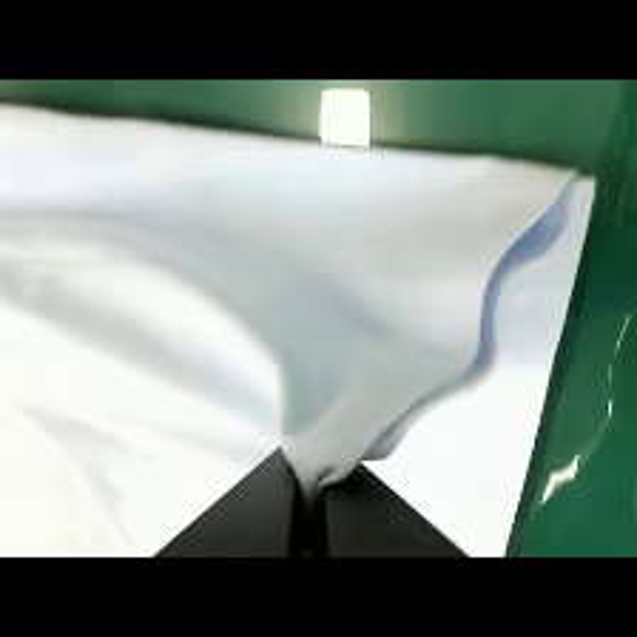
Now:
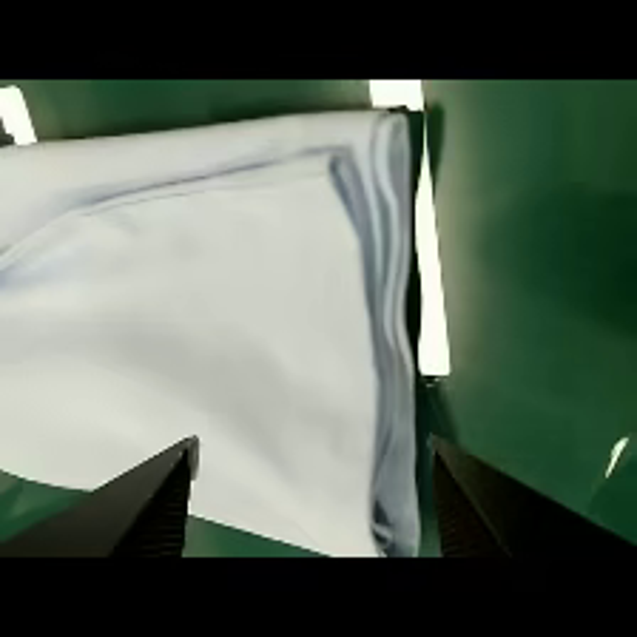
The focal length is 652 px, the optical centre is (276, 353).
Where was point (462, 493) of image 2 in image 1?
on the gripper
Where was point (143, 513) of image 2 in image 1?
on the gripper
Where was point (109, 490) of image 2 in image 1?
on the gripper
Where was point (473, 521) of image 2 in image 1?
on the gripper
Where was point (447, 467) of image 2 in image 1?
on the gripper
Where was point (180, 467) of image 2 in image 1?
on the gripper
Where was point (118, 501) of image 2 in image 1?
on the gripper
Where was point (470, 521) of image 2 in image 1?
on the gripper
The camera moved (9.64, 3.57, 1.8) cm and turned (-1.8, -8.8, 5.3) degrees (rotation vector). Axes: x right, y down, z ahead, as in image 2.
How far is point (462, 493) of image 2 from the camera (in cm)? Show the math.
Same point in image 1: it moves with the camera, so can't triangulate
Depth by eye ≈ 13.7 cm
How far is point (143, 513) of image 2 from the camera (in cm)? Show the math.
Same point in image 1: it moves with the camera, so can't triangulate
Depth by eye ≈ 12.8 cm
